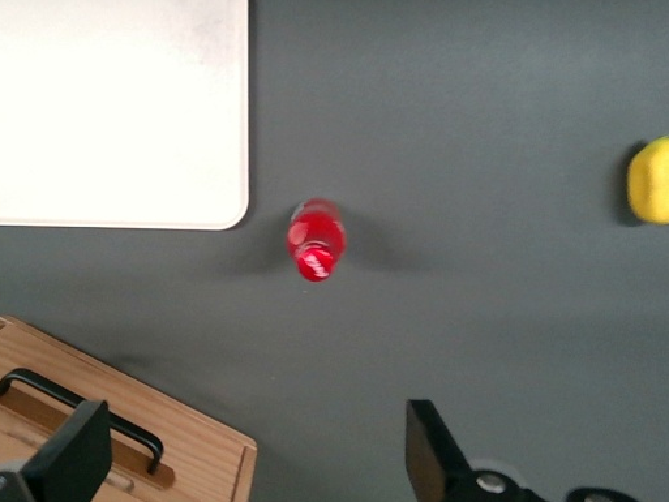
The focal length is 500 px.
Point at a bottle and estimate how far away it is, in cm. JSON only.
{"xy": [317, 240], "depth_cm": 38.9}
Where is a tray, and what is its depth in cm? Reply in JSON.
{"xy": [71, 94], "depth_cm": 52.6}
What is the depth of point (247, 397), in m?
0.590
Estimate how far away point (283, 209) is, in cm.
54.4
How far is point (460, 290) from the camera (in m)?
0.556
